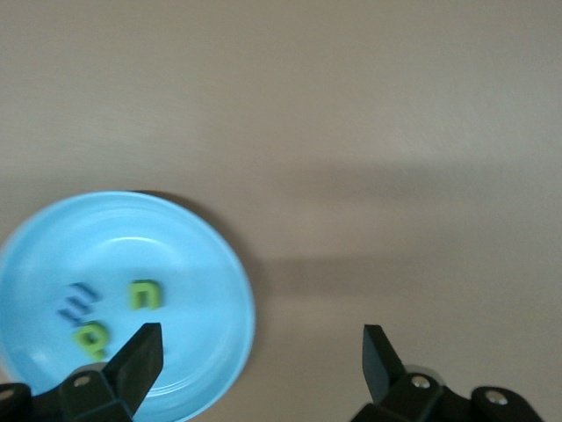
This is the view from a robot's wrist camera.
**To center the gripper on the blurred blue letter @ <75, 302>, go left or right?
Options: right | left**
left

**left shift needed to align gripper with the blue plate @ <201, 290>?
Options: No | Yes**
Yes

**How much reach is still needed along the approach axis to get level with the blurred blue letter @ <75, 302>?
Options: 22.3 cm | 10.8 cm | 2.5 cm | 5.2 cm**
10.8 cm

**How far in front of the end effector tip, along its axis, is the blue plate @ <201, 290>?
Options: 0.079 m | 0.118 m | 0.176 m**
0.118 m

